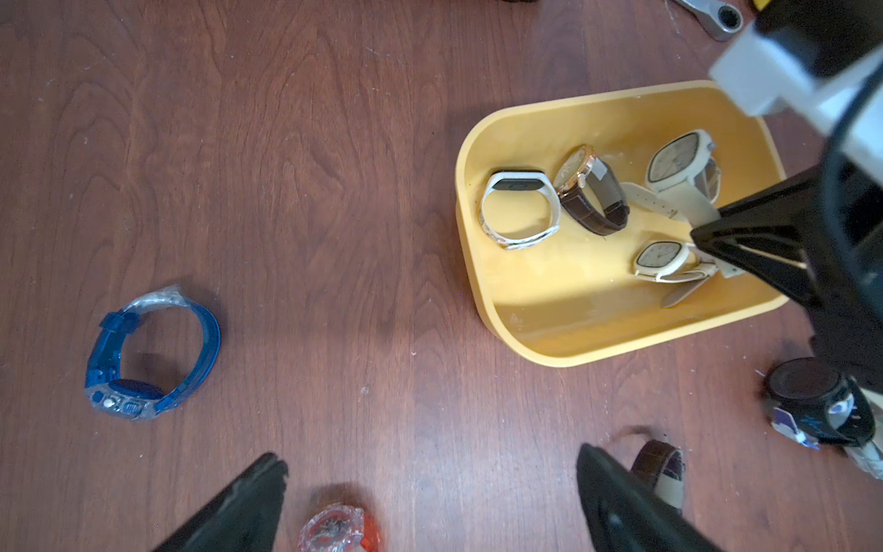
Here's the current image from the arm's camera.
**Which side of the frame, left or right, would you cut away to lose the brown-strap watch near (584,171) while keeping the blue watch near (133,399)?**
Right.

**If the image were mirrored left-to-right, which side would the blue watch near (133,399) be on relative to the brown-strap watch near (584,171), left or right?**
Right.

